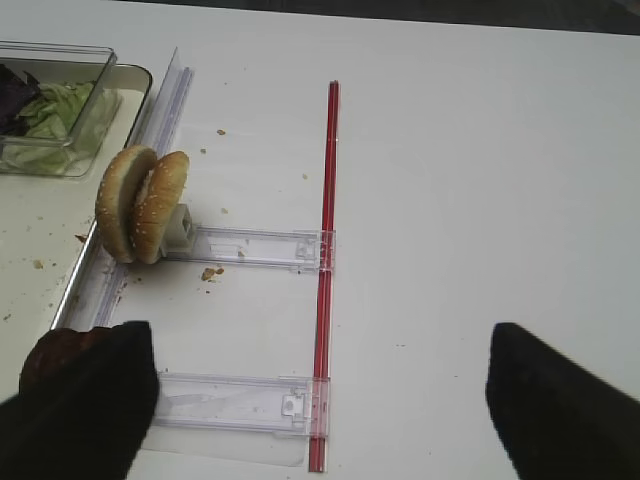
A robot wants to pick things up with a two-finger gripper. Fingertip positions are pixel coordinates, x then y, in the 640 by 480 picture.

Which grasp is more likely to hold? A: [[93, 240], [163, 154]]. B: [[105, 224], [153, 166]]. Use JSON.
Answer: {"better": "A", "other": "too_narrow"}

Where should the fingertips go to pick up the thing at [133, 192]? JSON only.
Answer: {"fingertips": [[85, 225], [203, 172]]}

